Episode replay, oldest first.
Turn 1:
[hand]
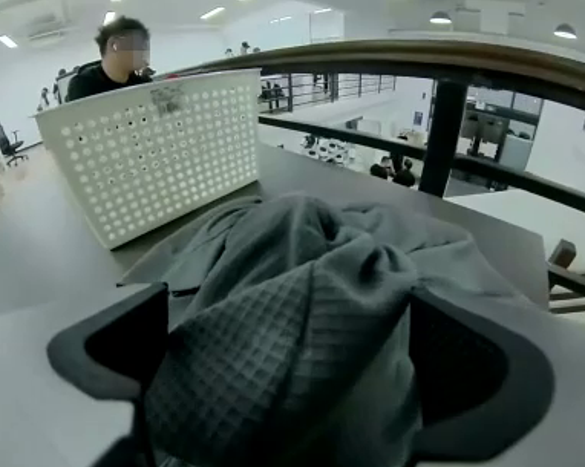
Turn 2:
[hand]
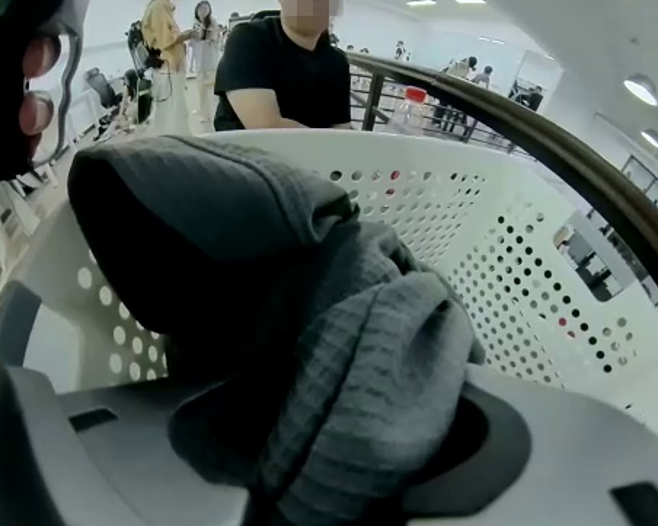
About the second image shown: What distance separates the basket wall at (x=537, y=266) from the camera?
About 16.3 cm
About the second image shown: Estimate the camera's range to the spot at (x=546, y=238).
About 15.0 cm
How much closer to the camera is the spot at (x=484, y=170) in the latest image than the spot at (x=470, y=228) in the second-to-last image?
13.4 cm
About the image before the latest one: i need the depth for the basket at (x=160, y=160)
About 27.8 cm
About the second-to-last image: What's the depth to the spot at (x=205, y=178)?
About 35.0 cm
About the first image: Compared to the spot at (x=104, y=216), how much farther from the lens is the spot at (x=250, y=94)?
About 6.3 cm
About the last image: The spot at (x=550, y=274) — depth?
About 15.2 cm
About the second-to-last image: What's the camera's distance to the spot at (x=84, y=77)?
About 62.3 cm
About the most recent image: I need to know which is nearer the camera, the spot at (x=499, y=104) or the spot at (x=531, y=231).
The spot at (x=531, y=231)
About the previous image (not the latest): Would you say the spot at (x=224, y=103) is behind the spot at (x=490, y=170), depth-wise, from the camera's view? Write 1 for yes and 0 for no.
0
